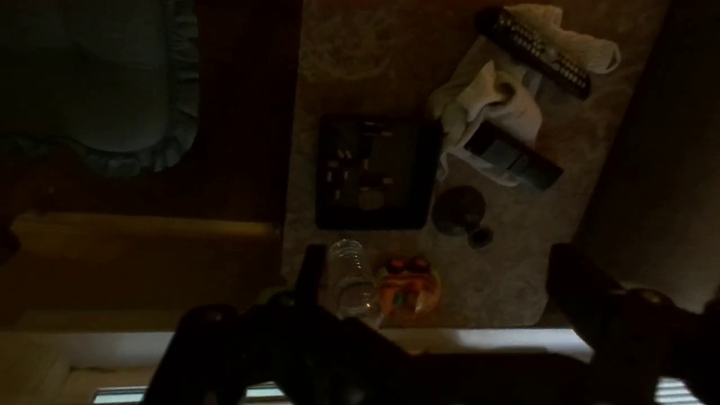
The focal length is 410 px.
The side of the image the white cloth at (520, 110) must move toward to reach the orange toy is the left.
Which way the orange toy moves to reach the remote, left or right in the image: right.
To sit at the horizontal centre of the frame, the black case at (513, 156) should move left.
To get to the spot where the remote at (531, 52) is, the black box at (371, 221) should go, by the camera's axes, 21.0 cm right, 22.9 cm up and 9.0 cm back.
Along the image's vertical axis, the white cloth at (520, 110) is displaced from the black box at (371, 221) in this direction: up.
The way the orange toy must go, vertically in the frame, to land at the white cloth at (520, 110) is up.
